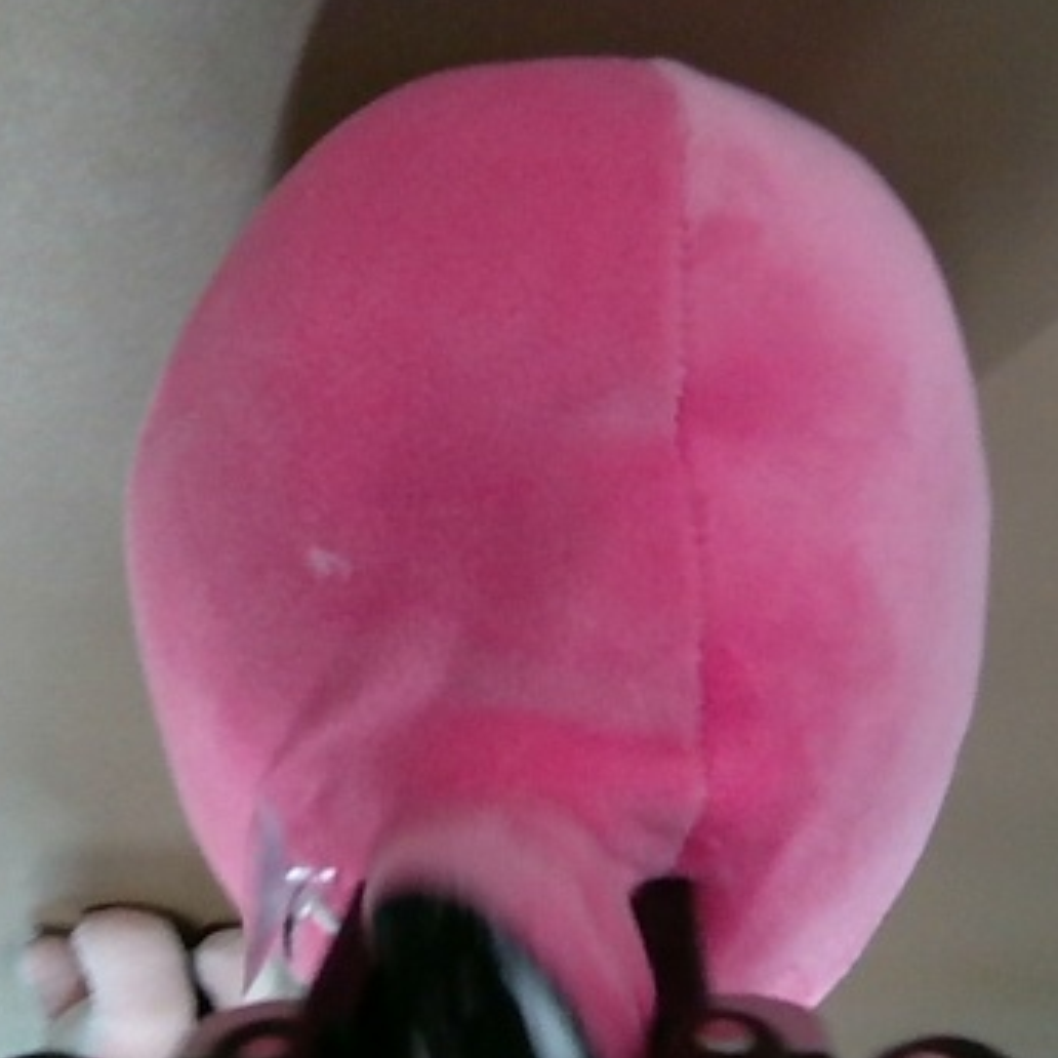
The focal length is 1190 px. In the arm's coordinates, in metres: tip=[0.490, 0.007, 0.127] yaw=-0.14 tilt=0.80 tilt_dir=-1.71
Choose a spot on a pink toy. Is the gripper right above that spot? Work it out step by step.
Pink toy: pixel (558, 484)
Going straight down, the gripper lands at: (535, 285)
Error right in the image ~ 0.006 m
Error up in the image ~ 0.057 m (as if seen from straight overhead; perspective puts the point's pixel below the landing spot)
Image right, in the arm's axes = (cos(yaw), sin(yaw)) = (cos(-0.14), sin(-0.14)) = (0.990, -0.140)
Image up, in the arm's axes = (-sin(yaw), cos(yaw)) = (0.140, 0.990)
Move = error right * image right + error up * image up = 0.006 * (0.990, -0.140) + 0.057 * (0.140, 0.990) = (0.014, 0.056) m
Goal = tip + move = (0.490, 0.007) + (0.014, 0.056) = (0.504, 0.063) m
Length of the move = sqrt(0.014**2 + 0.056**2) = 0.058 m
Lined up (within 0.02 m)? 0.058 >= 0.02, so no
